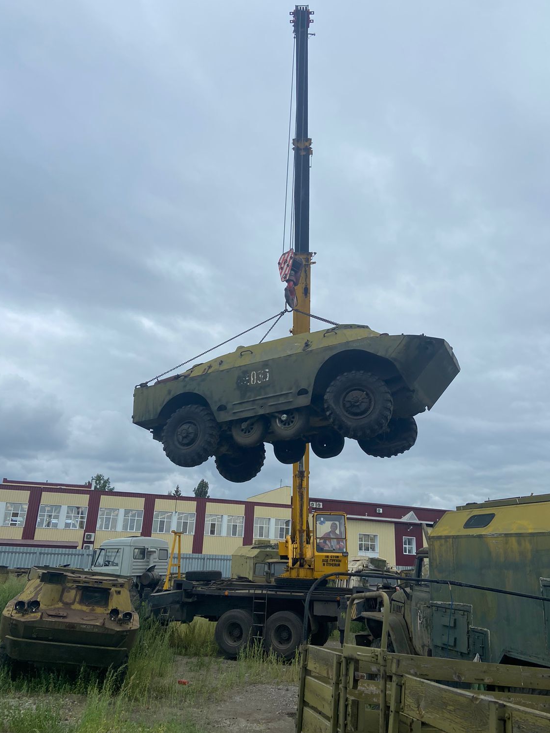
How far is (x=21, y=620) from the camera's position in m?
7.38

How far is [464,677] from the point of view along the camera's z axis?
374 centimetres

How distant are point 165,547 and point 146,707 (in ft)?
35.7

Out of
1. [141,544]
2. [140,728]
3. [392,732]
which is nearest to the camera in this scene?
[392,732]

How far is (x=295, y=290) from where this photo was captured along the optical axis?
11.4 m

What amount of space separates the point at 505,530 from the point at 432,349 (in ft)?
7.62

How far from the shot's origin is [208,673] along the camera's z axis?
367 inches

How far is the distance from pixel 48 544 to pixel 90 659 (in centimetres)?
2838

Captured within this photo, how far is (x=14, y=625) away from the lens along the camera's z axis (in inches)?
291

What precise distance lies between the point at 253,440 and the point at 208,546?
93.1 ft

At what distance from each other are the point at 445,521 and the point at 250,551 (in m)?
10.4

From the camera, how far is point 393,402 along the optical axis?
799cm

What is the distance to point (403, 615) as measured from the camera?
7995 mm

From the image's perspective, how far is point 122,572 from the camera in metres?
15.9

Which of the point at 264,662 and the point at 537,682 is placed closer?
the point at 537,682

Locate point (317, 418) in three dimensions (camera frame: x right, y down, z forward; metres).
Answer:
(0.60, 0.74, 8.56)

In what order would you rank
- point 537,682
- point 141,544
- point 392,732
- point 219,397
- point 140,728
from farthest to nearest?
point 141,544 > point 219,397 > point 140,728 > point 537,682 > point 392,732

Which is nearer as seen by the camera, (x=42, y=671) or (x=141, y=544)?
(x=42, y=671)

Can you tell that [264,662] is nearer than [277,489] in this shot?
Yes

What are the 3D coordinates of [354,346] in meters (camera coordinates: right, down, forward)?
(1.03, -0.26, 7.89)

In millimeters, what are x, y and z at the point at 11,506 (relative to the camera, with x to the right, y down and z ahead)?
(-14772, 7858, 34115)

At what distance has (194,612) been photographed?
12.4 metres

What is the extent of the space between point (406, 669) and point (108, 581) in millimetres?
5882
